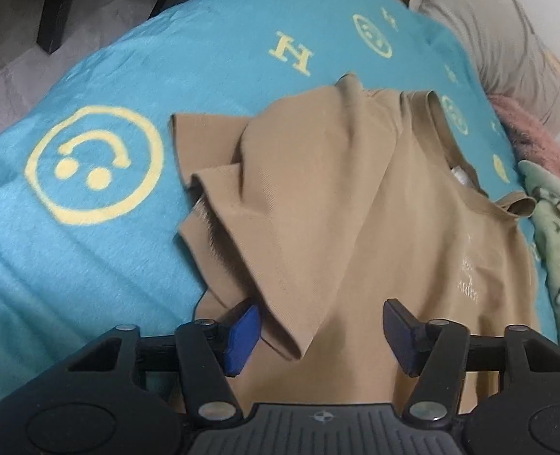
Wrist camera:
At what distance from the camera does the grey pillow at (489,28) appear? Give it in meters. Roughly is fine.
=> 0.67m
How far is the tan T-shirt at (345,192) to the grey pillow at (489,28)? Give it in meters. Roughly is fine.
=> 0.79m
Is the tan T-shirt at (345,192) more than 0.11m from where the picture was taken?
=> yes
